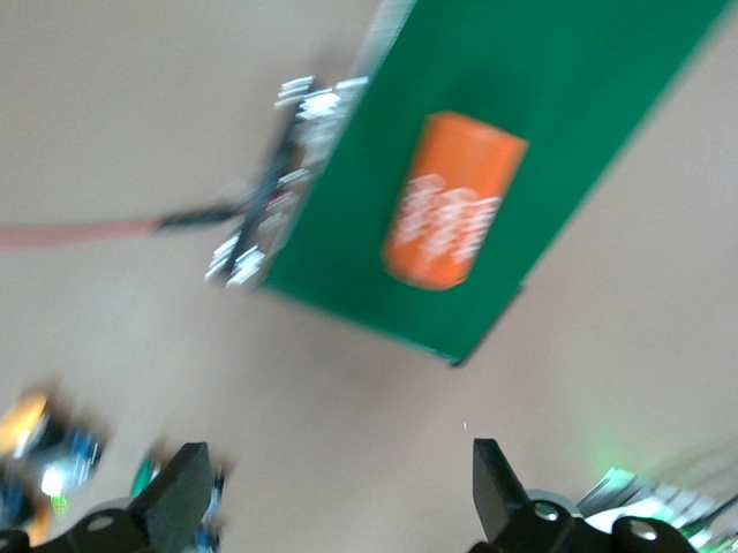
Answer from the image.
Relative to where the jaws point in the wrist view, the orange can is 115 mm up.
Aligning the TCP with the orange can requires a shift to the right.
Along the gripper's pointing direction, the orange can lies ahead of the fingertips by 58 mm.
